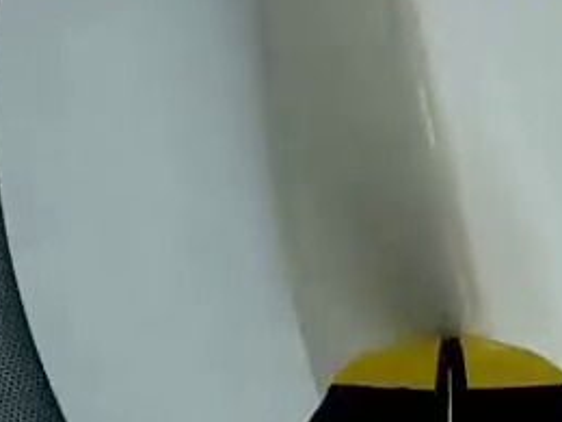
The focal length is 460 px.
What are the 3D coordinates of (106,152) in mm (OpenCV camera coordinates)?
(-87, -24, 211)

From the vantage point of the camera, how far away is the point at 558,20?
0.135 m

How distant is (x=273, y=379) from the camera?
17.5 cm

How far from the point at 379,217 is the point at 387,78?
4.7 cm

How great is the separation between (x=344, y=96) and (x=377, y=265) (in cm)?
5.8

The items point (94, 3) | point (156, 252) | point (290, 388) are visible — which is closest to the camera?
point (290, 388)

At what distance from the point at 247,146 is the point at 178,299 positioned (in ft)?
0.235

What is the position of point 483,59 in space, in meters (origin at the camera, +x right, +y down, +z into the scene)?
(0.071, -0.055, 0.146)

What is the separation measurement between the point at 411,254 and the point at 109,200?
0.143m

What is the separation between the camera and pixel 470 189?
14.7 centimetres

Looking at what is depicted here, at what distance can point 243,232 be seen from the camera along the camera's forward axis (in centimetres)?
18.0

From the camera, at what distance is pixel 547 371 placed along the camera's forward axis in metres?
0.079

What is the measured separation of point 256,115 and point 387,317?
0.091 metres

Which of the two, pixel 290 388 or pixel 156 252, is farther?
pixel 156 252

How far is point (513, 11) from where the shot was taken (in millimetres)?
142

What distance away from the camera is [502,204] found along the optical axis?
14.3cm

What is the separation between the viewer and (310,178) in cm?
15.6

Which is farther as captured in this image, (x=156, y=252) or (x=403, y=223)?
(x=156, y=252)

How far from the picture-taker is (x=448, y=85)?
5.93 inches

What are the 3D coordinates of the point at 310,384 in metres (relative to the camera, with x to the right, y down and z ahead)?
(0.007, 0.066, 0.168)

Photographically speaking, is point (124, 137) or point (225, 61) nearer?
point (225, 61)

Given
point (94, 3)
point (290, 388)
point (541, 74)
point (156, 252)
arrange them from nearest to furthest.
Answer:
point (541, 74), point (290, 388), point (156, 252), point (94, 3)

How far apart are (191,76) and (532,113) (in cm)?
14.1
